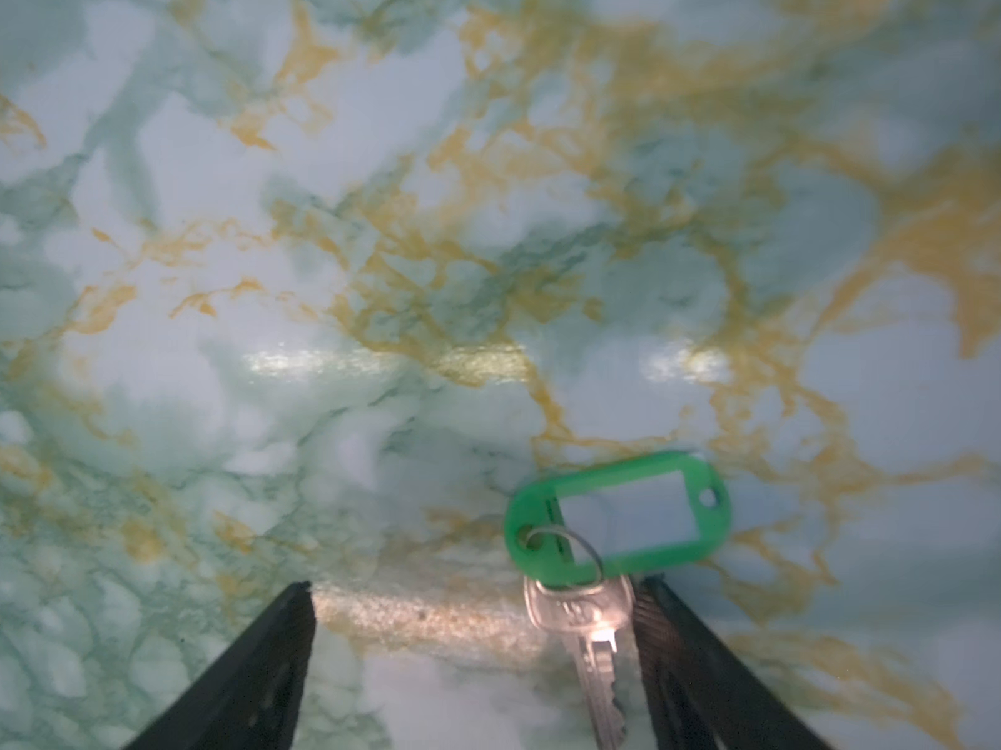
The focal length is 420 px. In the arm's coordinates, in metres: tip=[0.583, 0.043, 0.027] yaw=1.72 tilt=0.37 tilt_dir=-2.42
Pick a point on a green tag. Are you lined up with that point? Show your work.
Green tag: at (649, 509)
Where the gripper would land: (477, 569)
Gap right in the image ≈ 0.039 m
Gap up in the image ≈ 0.021 m
Image right, in the arm's axes = (cos(yaw), sin(yaw)) = (cos(1.72), sin(1.72)) = (-0.149, 0.989)
Image up, in the arm's axes = (-sin(yaw), cos(yaw)) = (-0.989, -0.149)
Move = gap right · image right + gap up · image up = 0.039 · (-0.149, 0.989) + 0.021 · (-0.989, -0.149) = (-0.027, 0.035) m
Goal = tip + move = (0.583, 0.043) + (-0.027, 0.035) = (0.556, 0.078) m
Distance to move = √((-0.027)² + 0.035²) = 0.044 m
Lined up (within 0.02 m)? 0.044 ≥ 0.02, so no
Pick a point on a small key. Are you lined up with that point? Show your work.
Small key: at (586, 613)
Where the gripper would land: (477, 569)
Gap right in the image ≈ 0.027 m
Gap up in the image ≈ -0.005 m
Image right, in the arm's axes = (cos(yaw), sin(yaw)) = (cos(1.72), sin(1.72)) = (-0.149, 0.989)
Image up, in the arm's axes = (-sin(yaw), cos(yaw)) = (-0.989, -0.149)
Move = gap right · image right + gap up · image up = 0.027 · (-0.149, 0.989) + (-0.005) · (-0.989, -0.149) = (0.001, 0.027) m
Goal = tip + move = (0.583, 0.043) + (0.001, 0.027) = (0.584, 0.070) m
Distance to move = √(0.001² + 0.027²) = 0.027 m
Lined up (within 0.02 m)? 0.027 ≥ 0.02, so no
